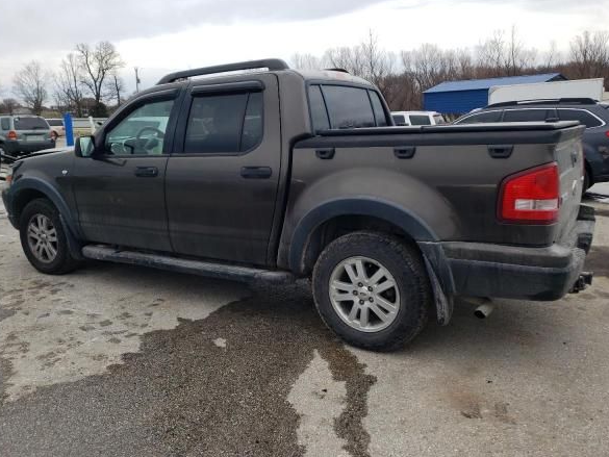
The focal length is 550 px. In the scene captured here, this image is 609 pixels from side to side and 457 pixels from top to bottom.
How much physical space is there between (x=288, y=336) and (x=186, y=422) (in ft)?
3.99

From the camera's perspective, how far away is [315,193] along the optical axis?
3.68m

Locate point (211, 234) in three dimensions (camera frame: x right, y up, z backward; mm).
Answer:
(-716, -48, -4233)

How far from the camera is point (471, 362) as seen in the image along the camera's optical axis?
3.54 metres

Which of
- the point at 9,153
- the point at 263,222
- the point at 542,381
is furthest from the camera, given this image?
the point at 9,153

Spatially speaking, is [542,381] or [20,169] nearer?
[542,381]

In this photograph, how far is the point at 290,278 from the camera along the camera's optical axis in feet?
13.0

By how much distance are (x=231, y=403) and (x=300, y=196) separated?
143 centimetres

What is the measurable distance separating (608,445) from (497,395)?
620 millimetres

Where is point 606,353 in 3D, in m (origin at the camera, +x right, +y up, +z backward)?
(1.98, -0.82, -3.61)

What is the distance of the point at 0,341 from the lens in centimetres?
401

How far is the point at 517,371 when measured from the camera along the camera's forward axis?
341 cm

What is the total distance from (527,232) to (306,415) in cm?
159

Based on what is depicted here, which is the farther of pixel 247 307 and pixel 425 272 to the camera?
pixel 247 307

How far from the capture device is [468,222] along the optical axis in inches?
126

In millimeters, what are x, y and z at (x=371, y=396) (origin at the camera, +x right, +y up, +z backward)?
(381, -959, -3142)

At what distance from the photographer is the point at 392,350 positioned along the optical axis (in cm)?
362

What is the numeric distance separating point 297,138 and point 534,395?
2.19m

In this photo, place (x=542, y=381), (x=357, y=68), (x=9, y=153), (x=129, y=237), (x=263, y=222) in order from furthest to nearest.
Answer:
(x=357, y=68) → (x=9, y=153) → (x=129, y=237) → (x=263, y=222) → (x=542, y=381)

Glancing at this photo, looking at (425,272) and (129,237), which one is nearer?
(425,272)

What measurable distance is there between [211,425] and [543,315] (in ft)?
9.01

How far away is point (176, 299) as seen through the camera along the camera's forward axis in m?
4.84

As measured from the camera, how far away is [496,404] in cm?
303
